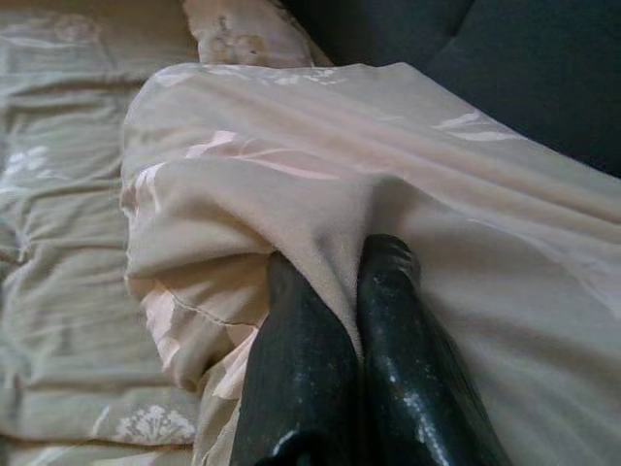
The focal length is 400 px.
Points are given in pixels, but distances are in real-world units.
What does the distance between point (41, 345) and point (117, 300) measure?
0.066 m

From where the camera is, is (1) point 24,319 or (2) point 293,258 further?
(1) point 24,319

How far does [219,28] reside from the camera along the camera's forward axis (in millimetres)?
591

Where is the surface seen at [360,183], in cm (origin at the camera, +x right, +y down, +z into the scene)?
(1.2, -1.2, 9.6)

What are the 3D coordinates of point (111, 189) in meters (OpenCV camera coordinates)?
(-0.225, -0.047, 0.434)

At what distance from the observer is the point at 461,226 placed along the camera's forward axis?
110mm

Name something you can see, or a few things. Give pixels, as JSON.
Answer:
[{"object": "cloth", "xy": [292, 194]}]

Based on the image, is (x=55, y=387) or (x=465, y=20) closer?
(x=55, y=387)

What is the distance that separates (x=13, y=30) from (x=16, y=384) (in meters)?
0.507

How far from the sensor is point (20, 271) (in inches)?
14.19

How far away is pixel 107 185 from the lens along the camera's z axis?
0.436 meters

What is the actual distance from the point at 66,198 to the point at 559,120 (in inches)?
20.16

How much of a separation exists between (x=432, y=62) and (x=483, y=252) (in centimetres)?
46.7

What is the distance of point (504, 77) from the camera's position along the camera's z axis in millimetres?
420

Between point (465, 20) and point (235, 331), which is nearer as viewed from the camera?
point (235, 331)

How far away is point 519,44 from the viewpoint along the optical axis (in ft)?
1.304

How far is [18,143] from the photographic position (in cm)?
44.7

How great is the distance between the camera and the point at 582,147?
363 mm
